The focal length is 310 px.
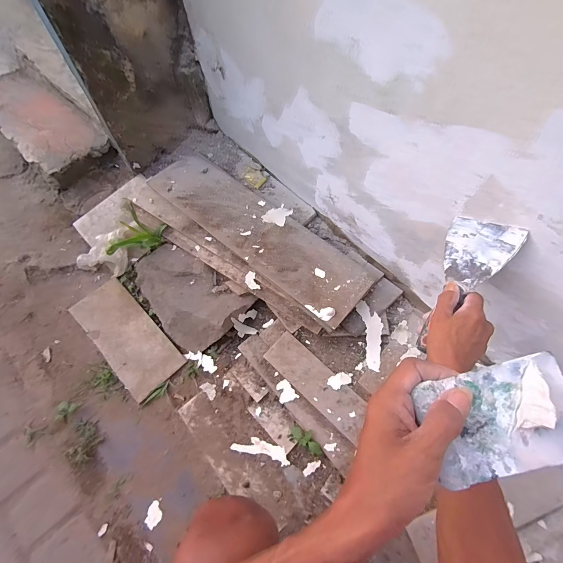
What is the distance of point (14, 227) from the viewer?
883 mm

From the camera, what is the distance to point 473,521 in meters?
0.29

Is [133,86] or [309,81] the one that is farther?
[133,86]

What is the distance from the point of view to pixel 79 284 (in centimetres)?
81.9

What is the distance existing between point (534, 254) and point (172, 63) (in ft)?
2.77

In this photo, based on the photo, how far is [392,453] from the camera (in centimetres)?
21.1

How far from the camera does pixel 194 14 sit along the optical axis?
644 mm

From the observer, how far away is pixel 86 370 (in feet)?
2.34

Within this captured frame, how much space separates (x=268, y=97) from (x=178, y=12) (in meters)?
0.29

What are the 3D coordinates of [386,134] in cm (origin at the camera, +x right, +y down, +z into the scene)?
(16.1, -22.5, 46.8)

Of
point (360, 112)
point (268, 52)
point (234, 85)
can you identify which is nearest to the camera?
point (360, 112)

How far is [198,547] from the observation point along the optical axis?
0.28 metres

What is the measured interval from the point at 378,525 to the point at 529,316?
0.44 metres

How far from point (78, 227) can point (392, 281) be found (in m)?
0.83

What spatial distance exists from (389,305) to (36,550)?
809 mm

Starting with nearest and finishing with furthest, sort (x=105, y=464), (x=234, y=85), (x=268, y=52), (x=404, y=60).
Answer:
(x=404, y=60)
(x=268, y=52)
(x=105, y=464)
(x=234, y=85)

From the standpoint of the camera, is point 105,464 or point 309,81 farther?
point 105,464

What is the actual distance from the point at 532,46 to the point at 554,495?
25.59 inches

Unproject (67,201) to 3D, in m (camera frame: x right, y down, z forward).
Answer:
(-0.607, -0.228, 0.886)

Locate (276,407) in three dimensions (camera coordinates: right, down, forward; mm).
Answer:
(-10, 262, 636)

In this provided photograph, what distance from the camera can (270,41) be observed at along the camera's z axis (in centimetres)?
53.7

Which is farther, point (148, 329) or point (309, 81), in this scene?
point (148, 329)

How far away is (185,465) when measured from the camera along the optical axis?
625 millimetres
